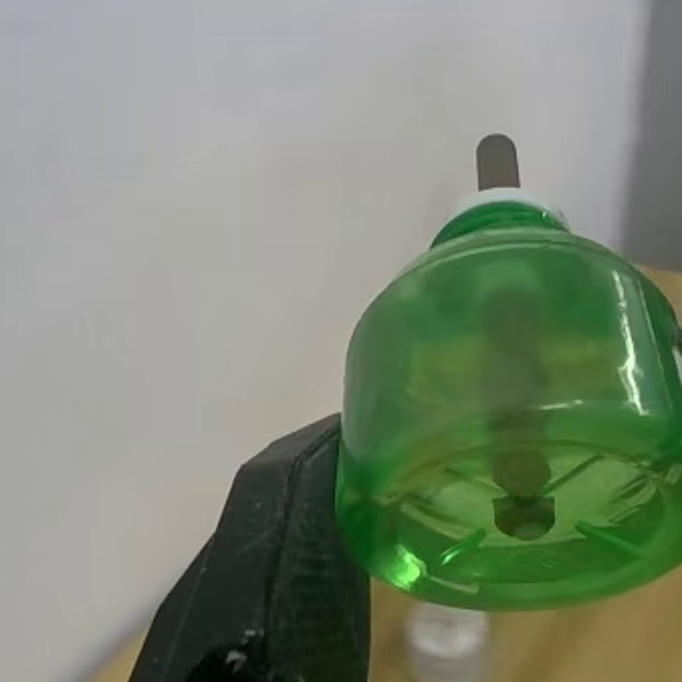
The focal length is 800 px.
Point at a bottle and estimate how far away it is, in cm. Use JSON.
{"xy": [521, 408], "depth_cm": 7.8}
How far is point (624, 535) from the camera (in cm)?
9.0
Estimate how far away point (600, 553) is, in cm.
9.2
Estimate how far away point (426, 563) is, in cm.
9.0
